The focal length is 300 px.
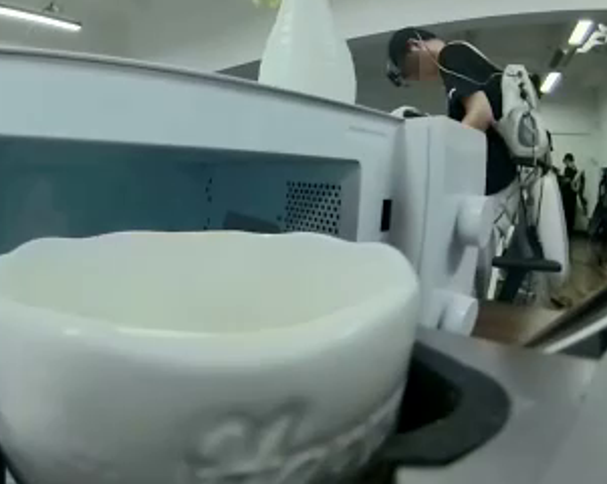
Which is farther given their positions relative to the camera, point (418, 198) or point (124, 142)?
point (418, 198)

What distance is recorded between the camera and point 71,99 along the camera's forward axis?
0.083 m

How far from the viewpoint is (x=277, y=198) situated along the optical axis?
27.3cm

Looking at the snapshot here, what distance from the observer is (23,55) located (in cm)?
6.5

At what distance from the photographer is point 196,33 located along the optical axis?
3.085 meters

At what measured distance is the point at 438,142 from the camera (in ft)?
0.690

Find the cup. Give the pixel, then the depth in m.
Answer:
(192, 410), 0.059 m

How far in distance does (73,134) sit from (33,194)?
276 mm

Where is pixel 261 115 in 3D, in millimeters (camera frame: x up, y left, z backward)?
(62, 19, -143)

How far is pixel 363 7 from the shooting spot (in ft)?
7.388

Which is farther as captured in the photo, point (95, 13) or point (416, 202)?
point (95, 13)

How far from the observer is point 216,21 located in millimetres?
2918

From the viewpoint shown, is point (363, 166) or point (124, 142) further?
point (363, 166)

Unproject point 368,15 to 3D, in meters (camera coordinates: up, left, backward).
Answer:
(1.865, -0.684, -2.262)

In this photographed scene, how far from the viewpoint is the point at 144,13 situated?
3400 mm

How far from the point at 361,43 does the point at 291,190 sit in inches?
112.18

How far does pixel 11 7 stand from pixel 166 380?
15.699 ft

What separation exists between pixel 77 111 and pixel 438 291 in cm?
25.5
